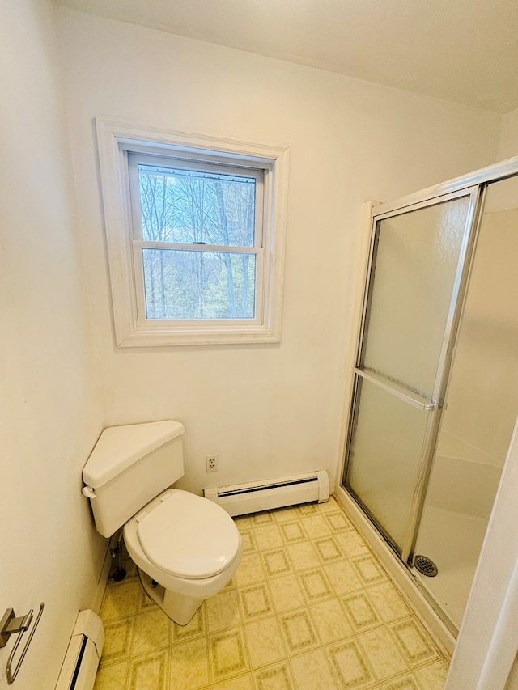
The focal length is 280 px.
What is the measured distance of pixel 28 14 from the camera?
2.65 ft

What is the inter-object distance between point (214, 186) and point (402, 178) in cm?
98

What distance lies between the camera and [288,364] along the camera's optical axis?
157cm

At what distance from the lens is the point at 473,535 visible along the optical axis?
4.51 ft

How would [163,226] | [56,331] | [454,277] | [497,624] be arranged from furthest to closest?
[163,226] > [454,277] > [56,331] > [497,624]

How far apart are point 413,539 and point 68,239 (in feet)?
6.42

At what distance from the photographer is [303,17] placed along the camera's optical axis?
3.36 ft

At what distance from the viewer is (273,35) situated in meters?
1.10

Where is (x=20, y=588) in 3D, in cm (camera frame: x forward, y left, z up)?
(64, 55, -56)

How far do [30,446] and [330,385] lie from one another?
4.59ft

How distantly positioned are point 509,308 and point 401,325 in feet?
2.00

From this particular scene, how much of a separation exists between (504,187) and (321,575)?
5.87 feet

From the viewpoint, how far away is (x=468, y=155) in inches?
60.1

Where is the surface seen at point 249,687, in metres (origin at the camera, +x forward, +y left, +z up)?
(0.96, 0.03, -1.18)

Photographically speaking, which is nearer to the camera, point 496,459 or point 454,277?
point 454,277

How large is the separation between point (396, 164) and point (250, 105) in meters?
0.78

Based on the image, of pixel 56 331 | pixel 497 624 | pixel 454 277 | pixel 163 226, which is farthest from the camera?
pixel 163 226

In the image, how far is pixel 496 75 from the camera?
1.25m

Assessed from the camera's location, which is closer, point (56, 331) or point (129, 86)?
point (56, 331)

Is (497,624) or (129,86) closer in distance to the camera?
(497,624)

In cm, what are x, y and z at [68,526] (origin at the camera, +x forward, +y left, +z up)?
(94, 64, -61)

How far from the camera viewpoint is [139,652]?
3.43ft

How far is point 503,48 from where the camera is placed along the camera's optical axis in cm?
111
